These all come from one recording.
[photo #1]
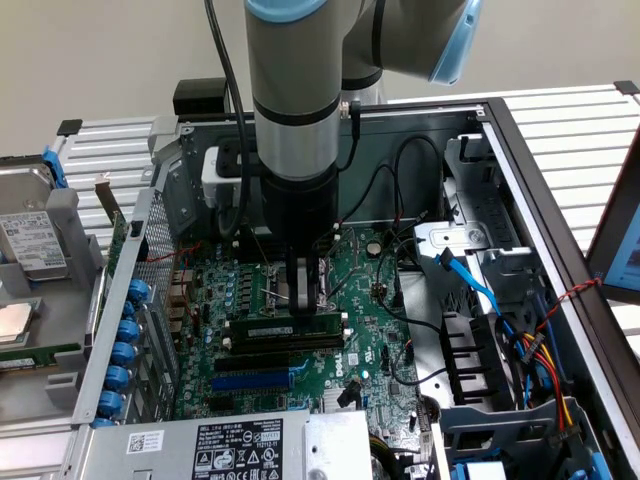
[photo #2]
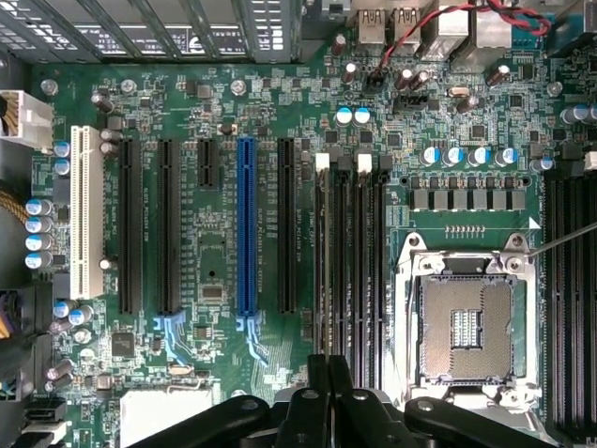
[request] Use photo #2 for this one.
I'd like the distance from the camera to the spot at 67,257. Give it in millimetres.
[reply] roughly 195 mm
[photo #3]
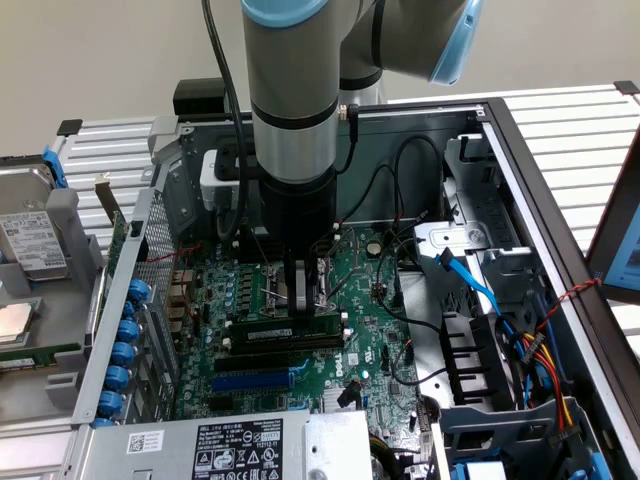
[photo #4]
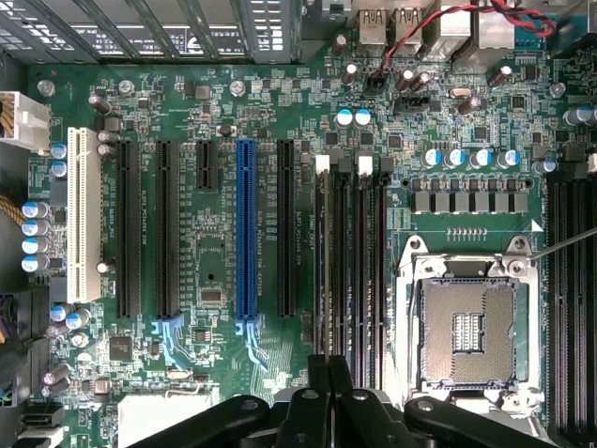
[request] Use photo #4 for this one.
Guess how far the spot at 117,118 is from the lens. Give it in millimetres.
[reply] roughly 195 mm
